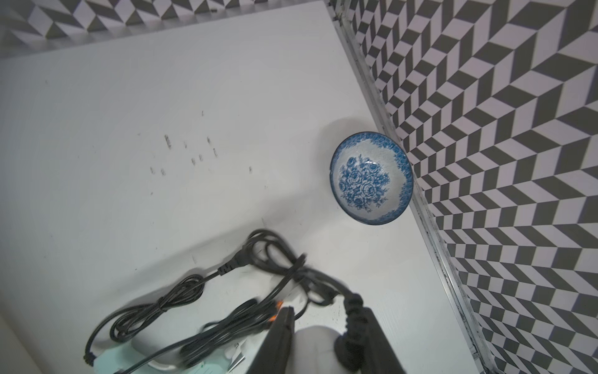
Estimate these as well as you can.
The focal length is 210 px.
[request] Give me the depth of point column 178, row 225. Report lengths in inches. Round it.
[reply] 11 inches
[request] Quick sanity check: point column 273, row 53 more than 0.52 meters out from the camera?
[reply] no
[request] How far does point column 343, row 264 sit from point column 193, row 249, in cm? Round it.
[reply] 21 centimeters
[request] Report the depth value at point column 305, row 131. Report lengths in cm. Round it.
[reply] 34 centimeters
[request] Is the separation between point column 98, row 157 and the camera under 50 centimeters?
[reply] yes
